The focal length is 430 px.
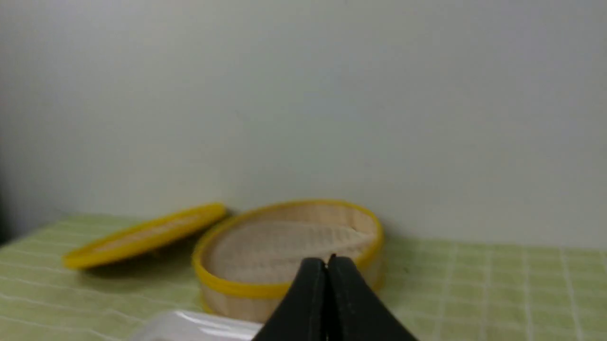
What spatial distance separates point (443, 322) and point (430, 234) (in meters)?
0.201

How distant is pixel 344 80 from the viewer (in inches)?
25.23

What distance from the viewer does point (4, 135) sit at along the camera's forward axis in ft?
3.391

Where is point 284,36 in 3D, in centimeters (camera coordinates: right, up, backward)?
(-4.2, 21.6, -65.5)

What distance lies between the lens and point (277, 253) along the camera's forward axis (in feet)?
2.136

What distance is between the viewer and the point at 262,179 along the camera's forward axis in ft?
2.521

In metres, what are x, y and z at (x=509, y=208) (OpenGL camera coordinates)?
(0.279, -0.043, -0.613)

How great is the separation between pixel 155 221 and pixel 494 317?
2.075 ft

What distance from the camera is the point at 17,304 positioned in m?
0.663

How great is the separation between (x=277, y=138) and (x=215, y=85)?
0.142 metres

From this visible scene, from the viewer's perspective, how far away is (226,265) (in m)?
0.621

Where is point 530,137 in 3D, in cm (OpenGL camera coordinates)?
(28.6, 5.4, -56.6)

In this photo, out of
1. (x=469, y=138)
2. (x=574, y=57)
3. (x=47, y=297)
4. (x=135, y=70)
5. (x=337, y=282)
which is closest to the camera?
(x=337, y=282)

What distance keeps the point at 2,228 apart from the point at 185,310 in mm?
909

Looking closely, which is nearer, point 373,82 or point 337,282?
point 337,282

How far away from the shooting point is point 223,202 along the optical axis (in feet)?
2.709

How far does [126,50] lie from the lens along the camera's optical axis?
2.599ft

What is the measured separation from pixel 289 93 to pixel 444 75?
0.786 feet

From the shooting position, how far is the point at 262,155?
750 millimetres

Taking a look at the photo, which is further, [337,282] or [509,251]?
[509,251]

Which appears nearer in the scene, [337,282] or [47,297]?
[337,282]

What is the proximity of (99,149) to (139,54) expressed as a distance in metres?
0.250

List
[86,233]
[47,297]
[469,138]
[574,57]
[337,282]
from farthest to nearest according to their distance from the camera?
[86,233] > [47,297] > [469,138] > [574,57] > [337,282]
